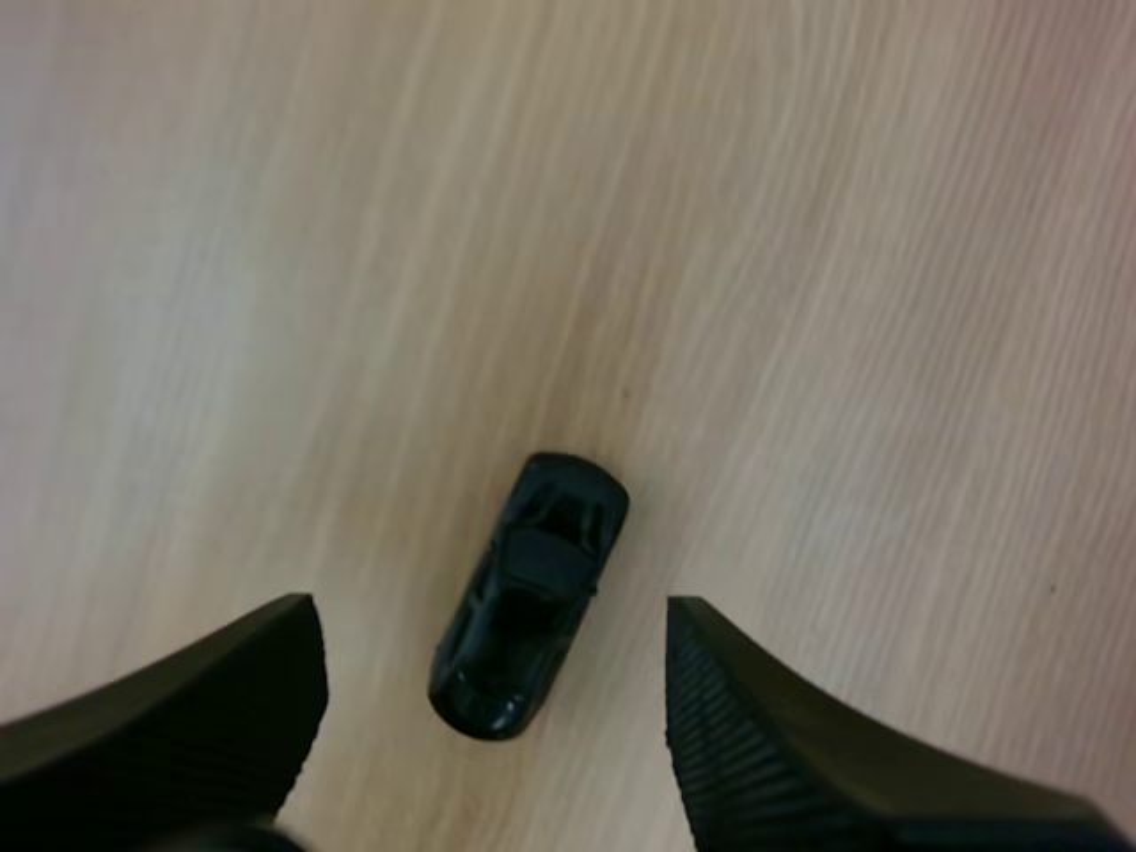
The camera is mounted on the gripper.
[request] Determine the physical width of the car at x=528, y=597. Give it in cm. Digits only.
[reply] 2.8
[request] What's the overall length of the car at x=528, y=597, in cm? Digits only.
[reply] 7.2
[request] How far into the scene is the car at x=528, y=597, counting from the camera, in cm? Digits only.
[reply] 16.0
